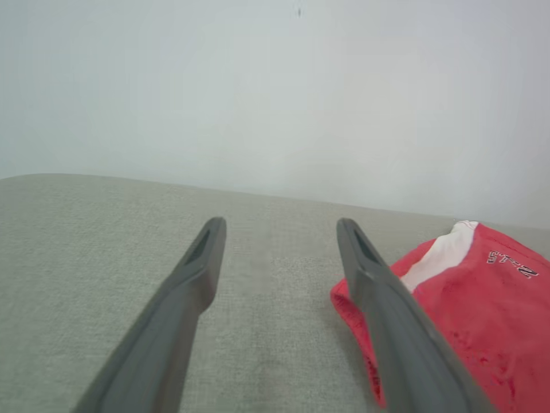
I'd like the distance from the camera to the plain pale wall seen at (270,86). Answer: 0.492 m.
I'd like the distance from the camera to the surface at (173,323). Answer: 0.066 m.
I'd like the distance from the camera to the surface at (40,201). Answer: 0.302 m.
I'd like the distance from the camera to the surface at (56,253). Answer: 0.232 m.
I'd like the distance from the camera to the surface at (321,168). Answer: 0.571 m.
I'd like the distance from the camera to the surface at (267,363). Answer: 0.177 m.
